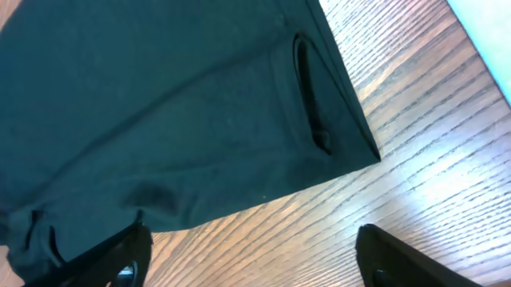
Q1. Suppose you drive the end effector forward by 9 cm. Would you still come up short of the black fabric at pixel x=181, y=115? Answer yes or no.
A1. yes

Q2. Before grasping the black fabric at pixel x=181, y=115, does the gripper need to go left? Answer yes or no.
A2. yes

